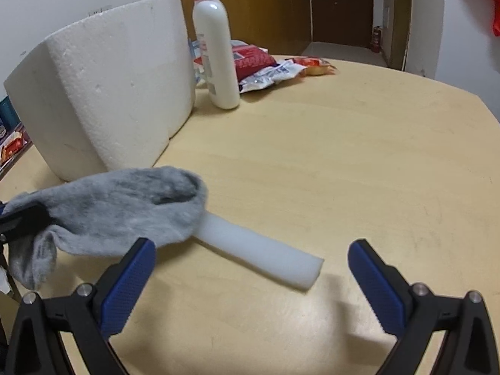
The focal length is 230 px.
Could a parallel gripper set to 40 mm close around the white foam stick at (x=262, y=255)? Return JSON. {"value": true}
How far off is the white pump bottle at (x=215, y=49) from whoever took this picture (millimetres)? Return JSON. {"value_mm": 235}
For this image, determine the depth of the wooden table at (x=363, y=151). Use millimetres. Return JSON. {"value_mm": 209}
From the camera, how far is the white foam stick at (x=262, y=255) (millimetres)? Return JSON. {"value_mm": 133}
